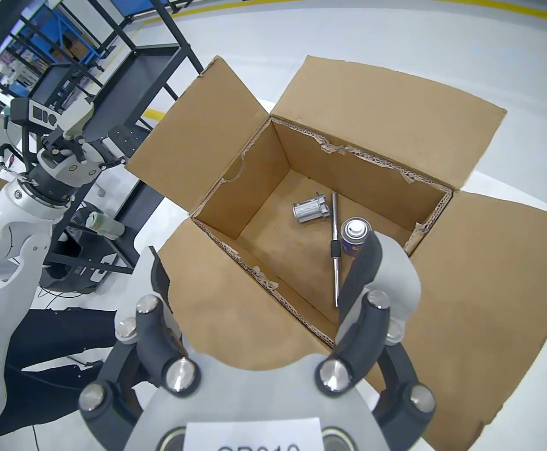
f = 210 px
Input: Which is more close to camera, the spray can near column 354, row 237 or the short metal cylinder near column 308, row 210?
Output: spray can
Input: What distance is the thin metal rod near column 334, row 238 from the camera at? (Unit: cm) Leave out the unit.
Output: 40.6
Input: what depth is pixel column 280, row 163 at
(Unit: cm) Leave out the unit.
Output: 46.0
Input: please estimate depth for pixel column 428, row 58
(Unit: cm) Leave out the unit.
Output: 116.5
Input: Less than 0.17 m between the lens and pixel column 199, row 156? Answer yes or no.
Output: No.
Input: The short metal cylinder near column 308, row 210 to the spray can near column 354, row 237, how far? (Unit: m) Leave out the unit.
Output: 0.120
